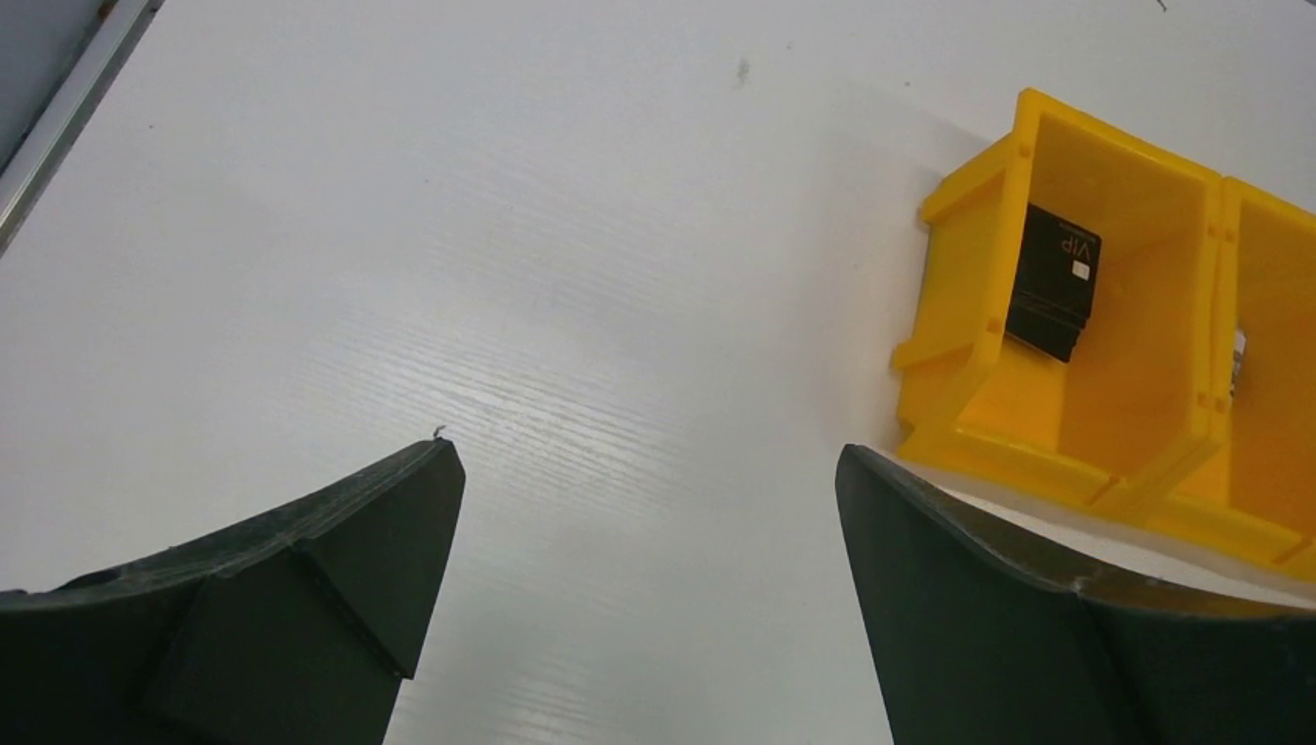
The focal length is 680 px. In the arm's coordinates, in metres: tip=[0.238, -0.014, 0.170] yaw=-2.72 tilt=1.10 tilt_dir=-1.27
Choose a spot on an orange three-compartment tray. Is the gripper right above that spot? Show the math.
Orange three-compartment tray: pixel (970, 390)
Where the gripper would land: (579, 487)
Offset right in the image: about 0.162 m
Offset up in the image: about 0.040 m
Image right, in the arm's axes = (cos(yaw), sin(yaw)) = (cos(-2.72), sin(-2.72)) = (-0.912, -0.409)
Image up, in the arm's axes = (-sin(yaw), cos(yaw)) = (0.409, -0.912)
Move = offset right * image right + offset up * image up = 0.162 * (-0.912, -0.409) + 0.040 * (0.409, -0.912) = (-0.131, -0.103) m
Goal = tip + move = (0.238, -0.014) + (-0.131, -0.103) = (0.107, -0.117) m
Length of the move = sqrt((-0.131)^2 + (-0.103)^2) = 0.167 m
Lined up (within 0.02 m)? 0.167 >= 0.02, so no
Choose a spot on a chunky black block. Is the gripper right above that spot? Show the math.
Chunky black block: pixel (1054, 283)
Where the gripper would land: (579, 487)
Offset right in the image: about 0.257 m
Offset up in the image: about 0.114 m
Image right, in the arm's axes = (cos(yaw), sin(yaw)) = (cos(-2.72), sin(-2.72)) = (-0.912, -0.409)
Image up, in the arm's axes = (-sin(yaw), cos(yaw)) = (0.409, -0.912)
Move = offset right * image right + offset up * image up = 0.257 * (-0.912, -0.409) + 0.114 * (0.409, -0.912) = (-0.188, -0.209) m
Goal = tip + move = (0.238, -0.014) + (-0.188, -0.209) = (0.050, -0.223) m
Length of the move = sqrt((-0.188)^2 + (-0.209)^2) = 0.281 m
Lined up (within 0.02 m)? 0.281 >= 0.02, so no
